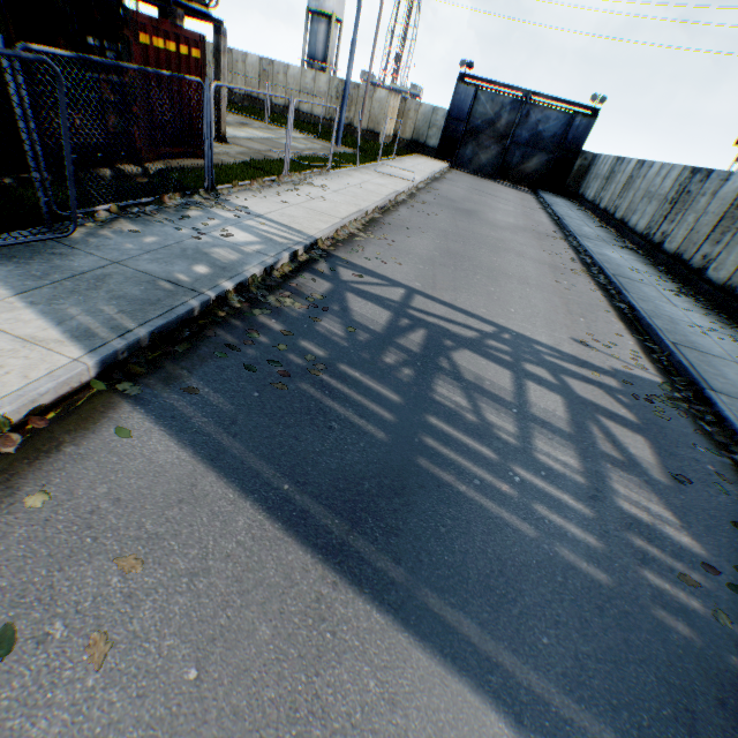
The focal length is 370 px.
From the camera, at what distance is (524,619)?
2.70 meters

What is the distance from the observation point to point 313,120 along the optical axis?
30.6 m

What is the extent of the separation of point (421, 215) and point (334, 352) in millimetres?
10096

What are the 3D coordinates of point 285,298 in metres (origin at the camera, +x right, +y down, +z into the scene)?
(-1.32, -1.12, 5.84)

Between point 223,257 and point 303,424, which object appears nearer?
point 303,424

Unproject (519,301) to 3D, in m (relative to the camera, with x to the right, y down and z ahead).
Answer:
(3.34, -1.50, 8.20)

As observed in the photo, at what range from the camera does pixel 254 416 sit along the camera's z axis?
3.69 m

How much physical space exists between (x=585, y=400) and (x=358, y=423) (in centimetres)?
359

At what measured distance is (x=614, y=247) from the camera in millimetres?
15828

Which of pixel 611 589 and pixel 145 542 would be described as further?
pixel 611 589

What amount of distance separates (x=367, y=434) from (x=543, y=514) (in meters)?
1.86

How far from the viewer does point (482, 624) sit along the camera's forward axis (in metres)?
2.61

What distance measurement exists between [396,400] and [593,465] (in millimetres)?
2389

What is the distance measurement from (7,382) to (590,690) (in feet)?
16.3

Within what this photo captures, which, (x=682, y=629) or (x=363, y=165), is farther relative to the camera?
(x=363, y=165)

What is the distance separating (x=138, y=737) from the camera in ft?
5.98

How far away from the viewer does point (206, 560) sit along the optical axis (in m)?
2.53

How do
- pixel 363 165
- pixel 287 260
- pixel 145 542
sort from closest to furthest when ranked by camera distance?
1. pixel 145 542
2. pixel 287 260
3. pixel 363 165

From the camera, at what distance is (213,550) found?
2.60 metres

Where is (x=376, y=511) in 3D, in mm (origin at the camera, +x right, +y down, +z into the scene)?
(64, 1212, 3141)

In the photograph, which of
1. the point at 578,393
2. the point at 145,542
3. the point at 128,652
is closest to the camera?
the point at 128,652

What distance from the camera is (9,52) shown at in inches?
141

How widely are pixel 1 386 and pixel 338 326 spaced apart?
3.64 meters
